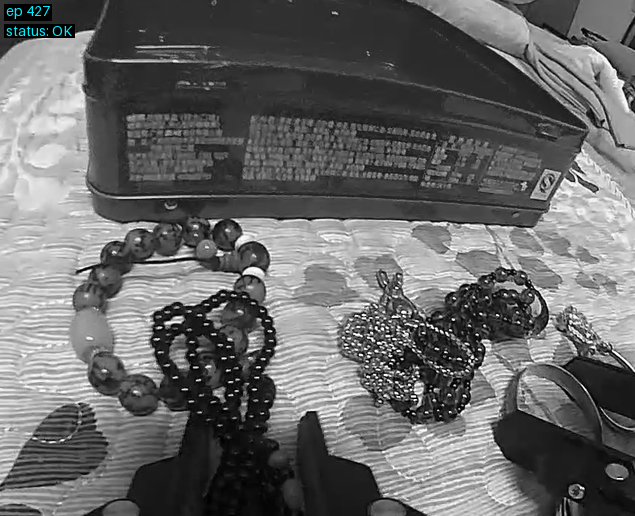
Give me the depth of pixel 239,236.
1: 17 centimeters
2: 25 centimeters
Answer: 1
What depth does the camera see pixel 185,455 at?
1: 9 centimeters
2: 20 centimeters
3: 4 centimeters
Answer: 1
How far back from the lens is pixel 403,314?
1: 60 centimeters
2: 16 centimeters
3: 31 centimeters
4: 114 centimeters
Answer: 2
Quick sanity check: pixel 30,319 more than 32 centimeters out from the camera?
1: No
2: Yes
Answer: 1
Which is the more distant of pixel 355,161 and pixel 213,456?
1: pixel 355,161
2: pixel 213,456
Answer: 1
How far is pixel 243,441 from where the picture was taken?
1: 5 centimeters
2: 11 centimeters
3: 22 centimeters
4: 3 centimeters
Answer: 2
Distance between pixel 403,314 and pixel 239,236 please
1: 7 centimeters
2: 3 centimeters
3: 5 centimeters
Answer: 1
